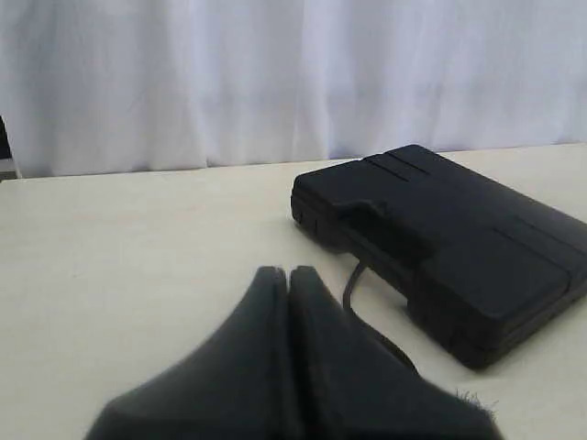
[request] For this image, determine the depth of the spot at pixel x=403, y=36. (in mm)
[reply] 679 millimeters
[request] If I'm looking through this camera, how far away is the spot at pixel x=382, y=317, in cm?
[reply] 41.9 centimeters
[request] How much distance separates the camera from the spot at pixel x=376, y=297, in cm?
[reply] 44.4 centimeters
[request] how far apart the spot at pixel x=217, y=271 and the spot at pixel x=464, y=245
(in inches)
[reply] 9.7 inches
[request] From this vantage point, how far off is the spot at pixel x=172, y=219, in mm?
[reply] 566 millimeters
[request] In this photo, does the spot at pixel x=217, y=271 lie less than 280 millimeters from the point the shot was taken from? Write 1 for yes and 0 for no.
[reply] 0
